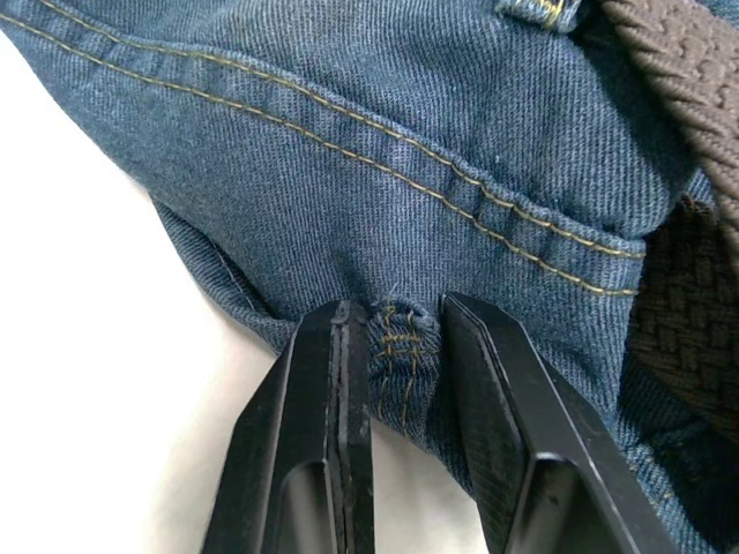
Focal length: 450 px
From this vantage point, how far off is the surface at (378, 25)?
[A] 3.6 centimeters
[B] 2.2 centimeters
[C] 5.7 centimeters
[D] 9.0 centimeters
D
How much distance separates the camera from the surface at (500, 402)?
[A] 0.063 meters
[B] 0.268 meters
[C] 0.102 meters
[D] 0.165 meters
A
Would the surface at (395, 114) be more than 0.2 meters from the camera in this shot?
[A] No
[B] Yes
A
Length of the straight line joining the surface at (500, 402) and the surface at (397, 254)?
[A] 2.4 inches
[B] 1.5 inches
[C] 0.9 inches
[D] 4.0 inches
B
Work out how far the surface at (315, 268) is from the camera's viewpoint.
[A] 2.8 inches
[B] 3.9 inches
B
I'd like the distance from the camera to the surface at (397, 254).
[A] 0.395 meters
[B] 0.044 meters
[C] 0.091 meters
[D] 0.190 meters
C
